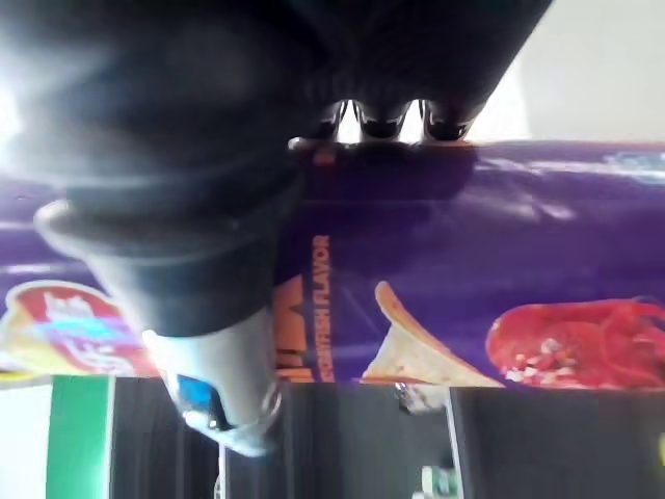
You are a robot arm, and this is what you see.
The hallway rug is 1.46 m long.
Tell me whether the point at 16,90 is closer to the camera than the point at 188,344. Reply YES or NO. YES
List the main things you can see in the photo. A purple chips can, dark gripper parts, and some dark grey and green objects in the background are in view.
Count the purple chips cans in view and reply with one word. One
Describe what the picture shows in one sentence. A close-up shows a purple chips can lying sideways behind dark gripper parts, with a pale surface above it and dark grey panels below.
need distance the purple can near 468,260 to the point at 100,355 10.0 centimeters
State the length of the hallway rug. The hallway rug is 1.46 m long.
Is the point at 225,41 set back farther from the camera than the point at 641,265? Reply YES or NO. NO
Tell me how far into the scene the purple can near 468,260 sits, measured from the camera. 7.4 centimeters
